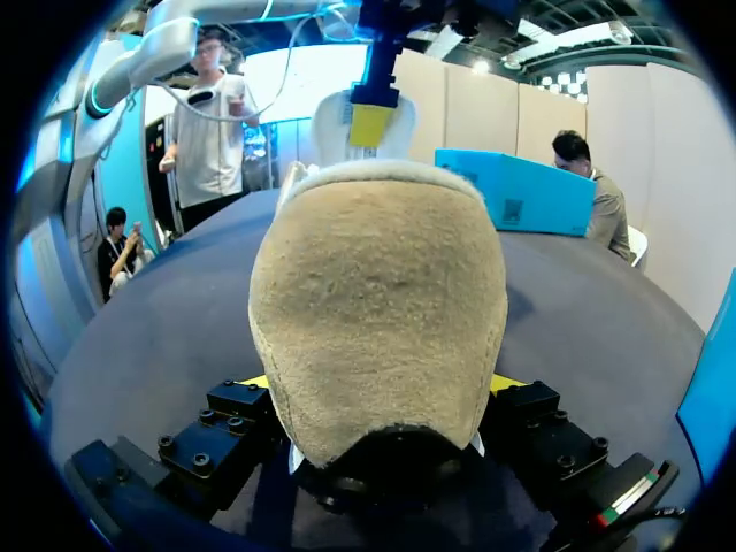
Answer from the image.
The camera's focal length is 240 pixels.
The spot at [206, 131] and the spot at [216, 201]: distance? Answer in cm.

37.9 centimeters

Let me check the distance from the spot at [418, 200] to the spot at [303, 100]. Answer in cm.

197.5 centimeters

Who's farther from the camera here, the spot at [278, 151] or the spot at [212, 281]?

The spot at [278, 151]

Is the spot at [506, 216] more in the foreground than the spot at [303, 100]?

Yes

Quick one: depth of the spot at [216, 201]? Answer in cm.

95.0 centimeters

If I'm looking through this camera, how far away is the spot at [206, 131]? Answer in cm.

75.9 centimeters

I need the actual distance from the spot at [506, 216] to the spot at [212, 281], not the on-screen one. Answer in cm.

46.7 centimeters

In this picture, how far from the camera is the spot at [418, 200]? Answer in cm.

5.3 centimeters

